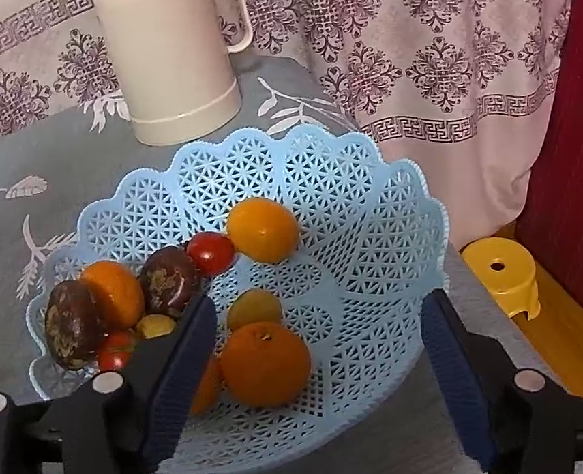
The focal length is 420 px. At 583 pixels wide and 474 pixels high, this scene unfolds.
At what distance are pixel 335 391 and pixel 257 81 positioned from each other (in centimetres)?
39.6

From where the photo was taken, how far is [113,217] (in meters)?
0.25

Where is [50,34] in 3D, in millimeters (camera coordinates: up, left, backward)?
(299, 382, -518)

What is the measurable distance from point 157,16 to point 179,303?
26.7 centimetres

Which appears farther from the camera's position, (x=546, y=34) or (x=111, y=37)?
(x=546, y=34)

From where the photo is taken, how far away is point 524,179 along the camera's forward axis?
94.1cm

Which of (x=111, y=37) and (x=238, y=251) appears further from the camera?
(x=111, y=37)

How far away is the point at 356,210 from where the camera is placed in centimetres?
24.2

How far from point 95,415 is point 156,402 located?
0.01 metres

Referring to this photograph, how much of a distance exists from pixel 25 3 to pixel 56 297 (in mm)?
567

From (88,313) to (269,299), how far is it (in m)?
0.09

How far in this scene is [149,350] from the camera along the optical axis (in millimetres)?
93

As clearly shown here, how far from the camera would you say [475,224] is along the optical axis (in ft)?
3.21

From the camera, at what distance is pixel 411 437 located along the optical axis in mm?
156

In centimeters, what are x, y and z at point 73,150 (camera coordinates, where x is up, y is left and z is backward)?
(9.5, 25.8, -44.0)

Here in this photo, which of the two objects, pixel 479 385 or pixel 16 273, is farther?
pixel 16 273

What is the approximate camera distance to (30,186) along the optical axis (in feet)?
1.30

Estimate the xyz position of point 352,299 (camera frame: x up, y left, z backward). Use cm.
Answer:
(-3.3, -3.2, -21.9)

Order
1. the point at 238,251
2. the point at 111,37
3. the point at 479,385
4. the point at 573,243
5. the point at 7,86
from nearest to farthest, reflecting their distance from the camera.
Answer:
the point at 479,385
the point at 238,251
the point at 111,37
the point at 7,86
the point at 573,243

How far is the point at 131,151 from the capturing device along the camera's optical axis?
1.352 ft

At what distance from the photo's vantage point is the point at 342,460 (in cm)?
15.6

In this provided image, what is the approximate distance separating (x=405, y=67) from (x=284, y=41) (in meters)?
0.24

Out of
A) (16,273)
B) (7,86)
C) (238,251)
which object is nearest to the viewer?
(238,251)
